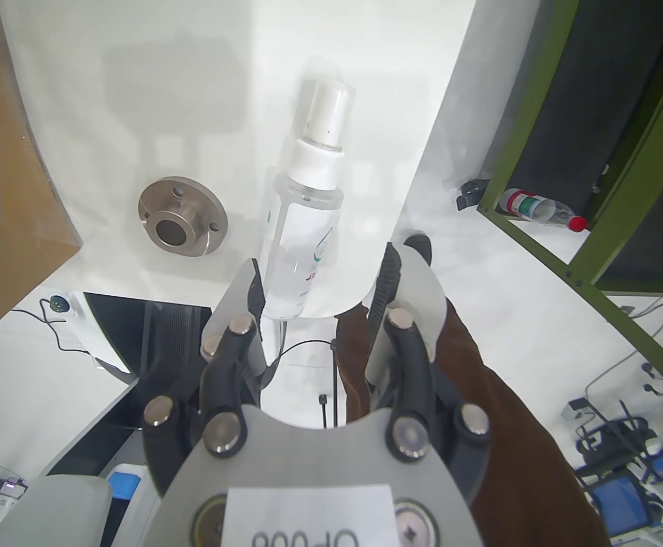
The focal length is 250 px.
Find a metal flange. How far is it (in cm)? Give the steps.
Position in the image: (182, 217)
Edges: (163, 178), (202, 255)
Span in pixels = sqrt((202 - 163)**2 + (255 - 178)**2) = 86 px
Real span ~ 5.4 cm
Distance = focal length * real span / span in pixels = 250 * 5.4 / 86 = 15.7 cm
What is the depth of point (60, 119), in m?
0.134
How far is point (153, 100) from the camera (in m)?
0.130
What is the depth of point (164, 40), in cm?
11.4
